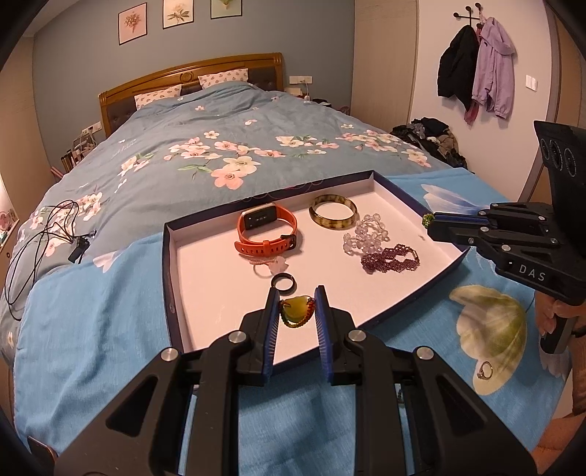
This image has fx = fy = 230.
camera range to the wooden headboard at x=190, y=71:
143 cm
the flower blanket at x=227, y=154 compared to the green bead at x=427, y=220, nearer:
the green bead
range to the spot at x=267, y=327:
9 cm
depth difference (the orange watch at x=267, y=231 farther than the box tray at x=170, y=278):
7 cm
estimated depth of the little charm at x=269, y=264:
22 cm
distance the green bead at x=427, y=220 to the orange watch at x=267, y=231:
17 cm
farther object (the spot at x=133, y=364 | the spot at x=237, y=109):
the spot at x=237, y=109
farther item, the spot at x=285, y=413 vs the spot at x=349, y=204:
the spot at x=349, y=204
